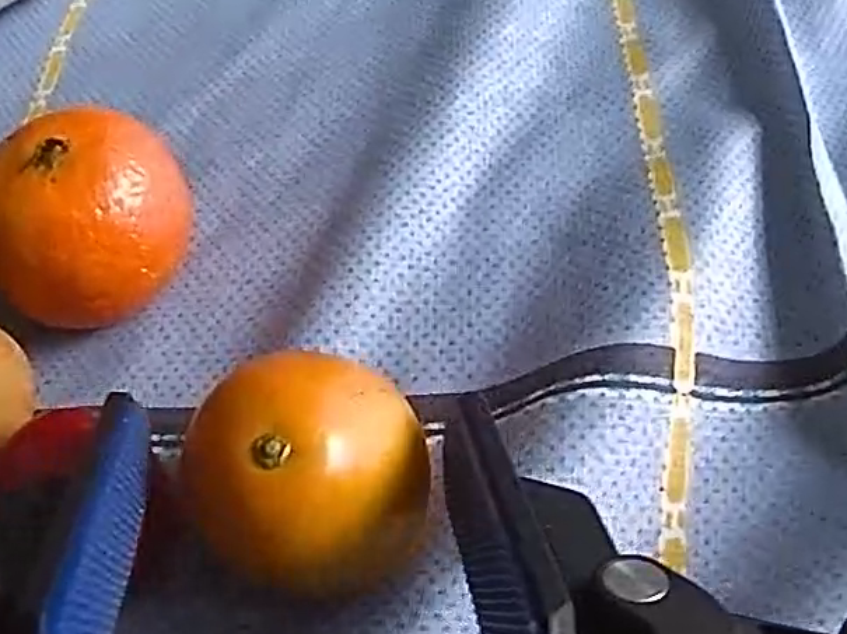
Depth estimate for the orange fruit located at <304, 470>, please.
10.8 centimetres
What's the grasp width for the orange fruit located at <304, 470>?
3.4 centimetres
